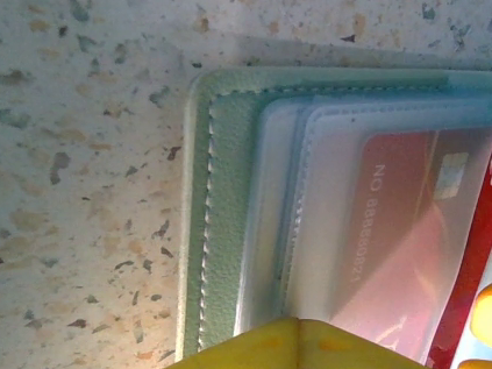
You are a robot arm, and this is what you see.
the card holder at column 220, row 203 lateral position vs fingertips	0.6 in to the left
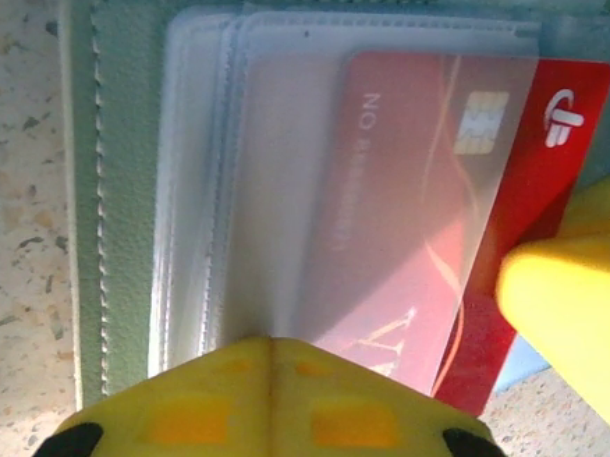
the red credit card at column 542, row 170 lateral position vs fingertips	2.0 in to the right
